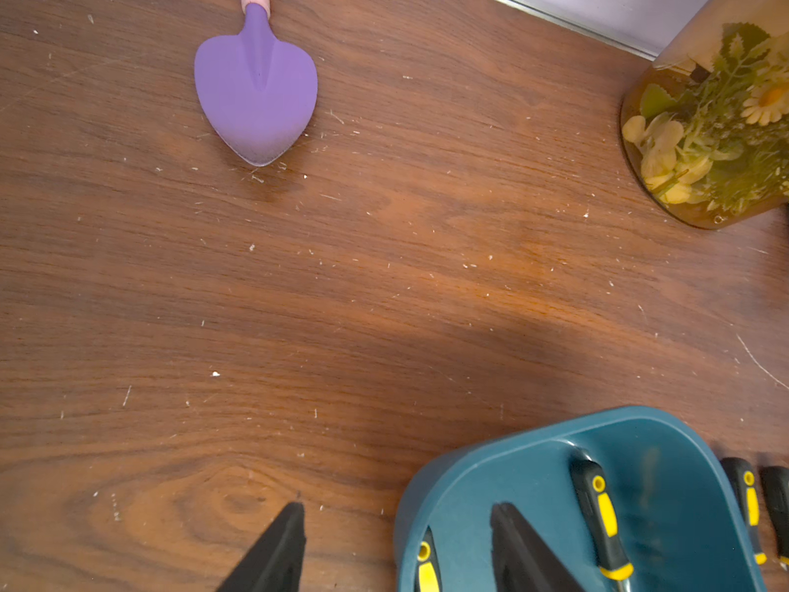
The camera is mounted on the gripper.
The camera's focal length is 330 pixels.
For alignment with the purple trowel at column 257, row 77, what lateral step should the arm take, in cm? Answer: left: 8.7 cm
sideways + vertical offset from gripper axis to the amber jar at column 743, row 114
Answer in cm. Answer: right: 22.4 cm; up: 10.3 cm
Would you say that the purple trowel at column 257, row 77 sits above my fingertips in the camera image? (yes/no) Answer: yes
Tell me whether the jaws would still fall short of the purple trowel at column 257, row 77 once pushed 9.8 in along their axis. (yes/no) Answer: no
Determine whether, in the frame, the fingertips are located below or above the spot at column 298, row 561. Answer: above
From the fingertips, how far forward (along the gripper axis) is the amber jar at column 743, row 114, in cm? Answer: 18.5 cm
